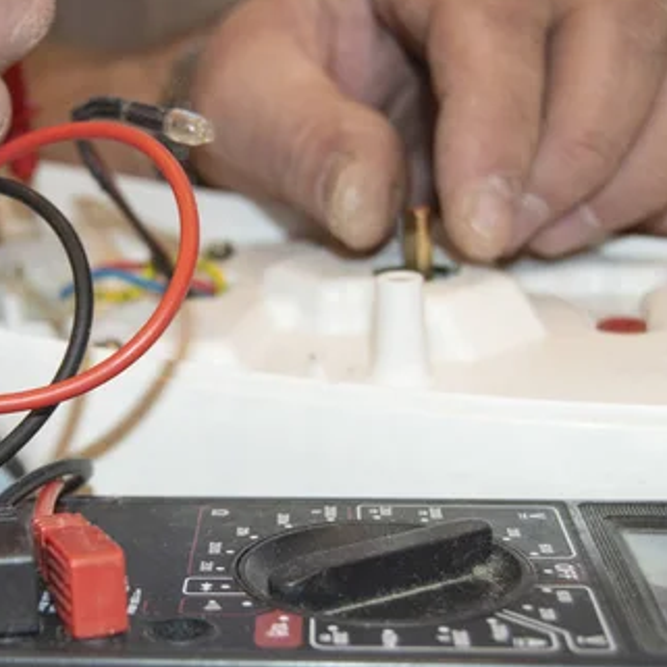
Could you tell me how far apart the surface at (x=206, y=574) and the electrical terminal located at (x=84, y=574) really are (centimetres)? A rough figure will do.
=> 3 centimetres
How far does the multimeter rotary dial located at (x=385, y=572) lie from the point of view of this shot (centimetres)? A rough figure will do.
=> 30 centimetres
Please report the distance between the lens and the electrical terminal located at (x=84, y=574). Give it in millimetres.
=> 289 millimetres
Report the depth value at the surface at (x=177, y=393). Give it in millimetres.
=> 361 millimetres
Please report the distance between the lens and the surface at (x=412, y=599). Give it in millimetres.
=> 300 millimetres
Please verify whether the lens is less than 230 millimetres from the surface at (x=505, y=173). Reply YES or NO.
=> NO
